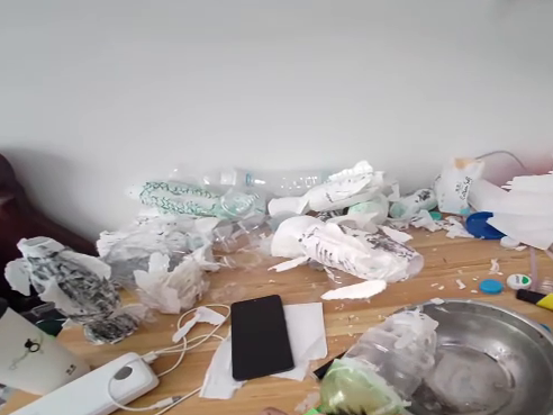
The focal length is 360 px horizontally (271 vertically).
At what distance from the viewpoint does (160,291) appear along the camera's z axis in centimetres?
51.8

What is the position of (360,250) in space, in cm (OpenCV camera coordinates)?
(8.7, 5.9, 36.5)

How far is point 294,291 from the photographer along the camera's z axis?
53.4 centimetres

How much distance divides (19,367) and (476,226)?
0.680 m

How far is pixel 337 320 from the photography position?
45.6cm

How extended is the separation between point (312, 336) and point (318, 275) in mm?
156

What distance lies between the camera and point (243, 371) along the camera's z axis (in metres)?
0.404

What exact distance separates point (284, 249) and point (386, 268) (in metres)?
0.178

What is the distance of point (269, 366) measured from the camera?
402 millimetres

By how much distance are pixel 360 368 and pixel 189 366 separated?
0.298 meters

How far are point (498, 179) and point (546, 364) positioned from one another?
0.507 metres

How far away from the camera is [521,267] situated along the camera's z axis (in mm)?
471

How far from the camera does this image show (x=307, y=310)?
0.485 m

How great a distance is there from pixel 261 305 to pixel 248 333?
0.064 metres

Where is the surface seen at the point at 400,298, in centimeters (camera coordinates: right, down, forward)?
(17.7, 17.1, 47.2)

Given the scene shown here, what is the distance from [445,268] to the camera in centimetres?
50.9

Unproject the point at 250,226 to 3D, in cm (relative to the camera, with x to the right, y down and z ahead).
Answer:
(-4.7, 4.9, 70.6)

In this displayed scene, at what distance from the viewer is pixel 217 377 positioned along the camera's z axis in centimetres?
40.5
